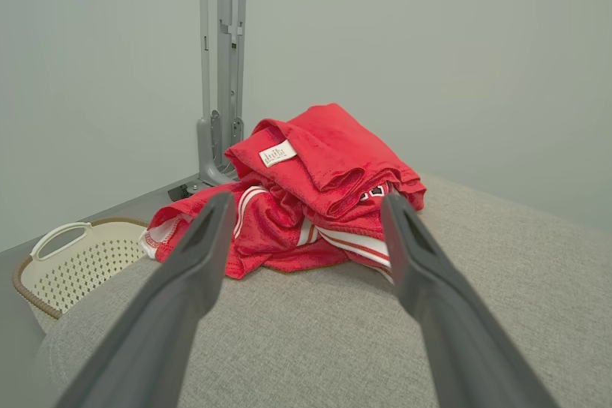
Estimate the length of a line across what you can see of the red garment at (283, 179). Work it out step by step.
True size ≈ 13.8 cm
Endpoints: (283, 122), (283, 271)
Apparent size = 271 − 122 = 149 px
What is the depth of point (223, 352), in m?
0.261
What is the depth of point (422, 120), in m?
0.824
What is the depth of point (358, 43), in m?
0.841
